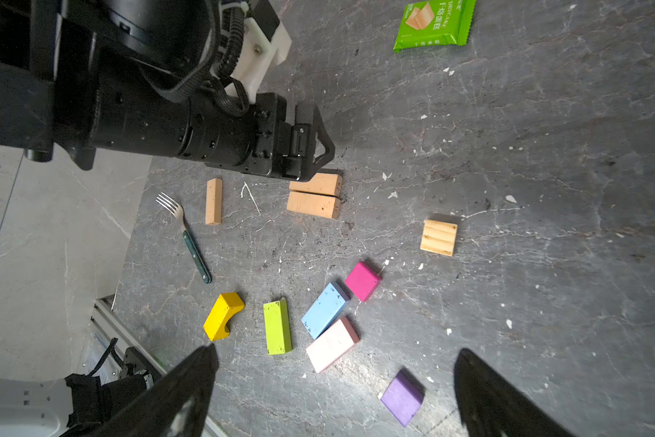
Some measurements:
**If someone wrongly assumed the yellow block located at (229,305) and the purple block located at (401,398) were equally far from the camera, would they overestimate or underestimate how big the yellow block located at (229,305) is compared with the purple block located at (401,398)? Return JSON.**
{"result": "underestimate"}

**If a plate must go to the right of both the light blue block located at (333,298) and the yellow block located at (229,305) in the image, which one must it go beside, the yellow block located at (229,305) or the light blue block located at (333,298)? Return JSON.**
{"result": "the light blue block"}

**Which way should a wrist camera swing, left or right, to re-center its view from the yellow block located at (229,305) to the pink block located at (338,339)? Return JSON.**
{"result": "right"}

